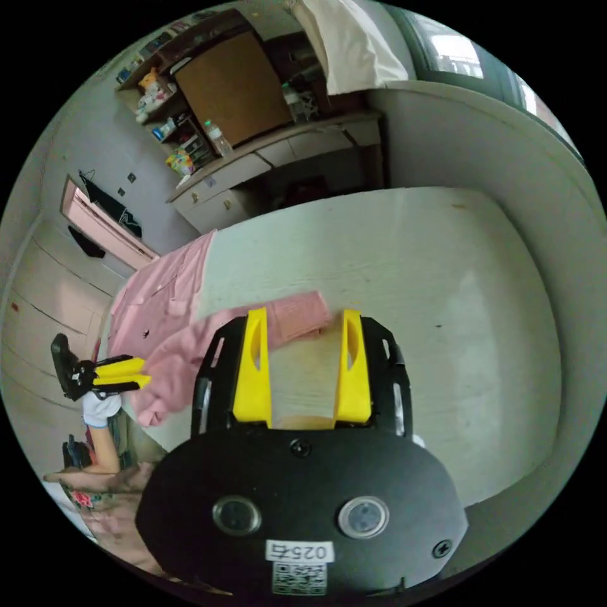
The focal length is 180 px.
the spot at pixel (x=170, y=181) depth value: 44.0 inches
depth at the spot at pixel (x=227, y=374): 2.9 inches
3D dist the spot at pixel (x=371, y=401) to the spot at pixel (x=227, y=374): 2.5 inches
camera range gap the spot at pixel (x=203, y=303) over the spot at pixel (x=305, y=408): 4.4 inches
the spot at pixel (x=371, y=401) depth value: 2.5 inches
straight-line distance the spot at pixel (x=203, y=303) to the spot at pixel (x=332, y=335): 8.6 inches
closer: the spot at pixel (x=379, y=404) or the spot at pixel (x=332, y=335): the spot at pixel (x=379, y=404)
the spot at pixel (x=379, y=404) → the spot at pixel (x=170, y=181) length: 81.6 inches
